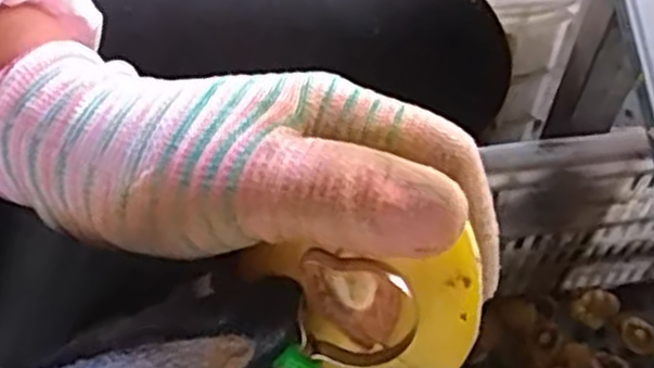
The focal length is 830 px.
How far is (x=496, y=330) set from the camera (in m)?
0.749

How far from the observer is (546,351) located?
733 millimetres

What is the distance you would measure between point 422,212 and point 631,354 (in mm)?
610

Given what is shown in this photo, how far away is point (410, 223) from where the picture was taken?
0.200 m

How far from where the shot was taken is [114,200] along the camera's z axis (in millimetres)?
223

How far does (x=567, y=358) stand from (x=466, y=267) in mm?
563

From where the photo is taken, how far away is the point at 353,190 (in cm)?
20.2

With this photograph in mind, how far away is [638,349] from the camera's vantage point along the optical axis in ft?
2.413

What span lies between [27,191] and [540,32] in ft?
1.585

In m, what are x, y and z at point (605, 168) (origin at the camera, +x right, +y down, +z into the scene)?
(0.190, -0.010, 0.552)

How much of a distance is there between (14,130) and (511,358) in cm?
58.2

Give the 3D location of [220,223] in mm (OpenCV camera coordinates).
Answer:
(-27, 10, 213)

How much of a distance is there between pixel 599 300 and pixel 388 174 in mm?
612

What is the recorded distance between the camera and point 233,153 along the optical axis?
0.214m

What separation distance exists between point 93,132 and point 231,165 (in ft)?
0.148

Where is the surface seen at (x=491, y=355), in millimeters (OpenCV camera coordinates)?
(148, 153, 739)

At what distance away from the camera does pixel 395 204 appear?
200mm

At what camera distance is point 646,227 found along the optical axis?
2.131ft
